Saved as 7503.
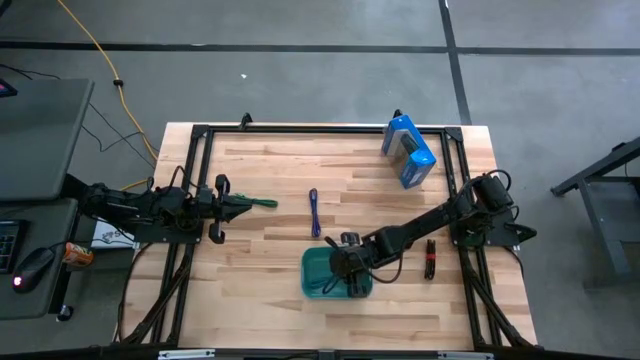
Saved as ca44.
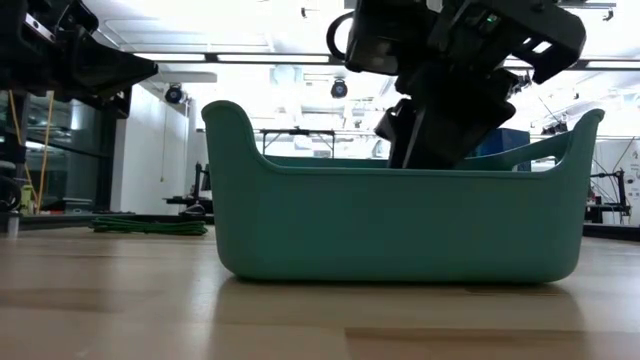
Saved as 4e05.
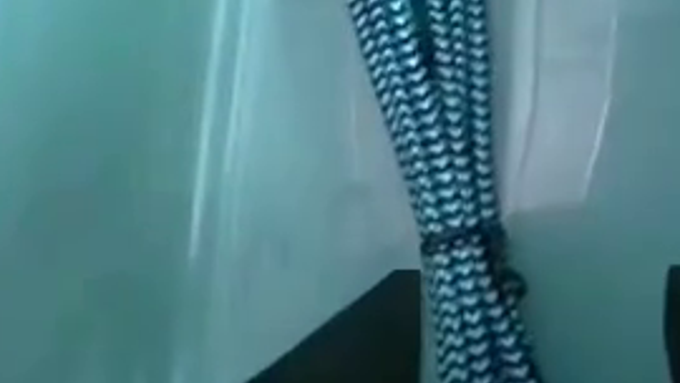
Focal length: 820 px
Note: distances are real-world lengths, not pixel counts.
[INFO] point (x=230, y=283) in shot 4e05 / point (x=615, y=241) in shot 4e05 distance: 7 cm
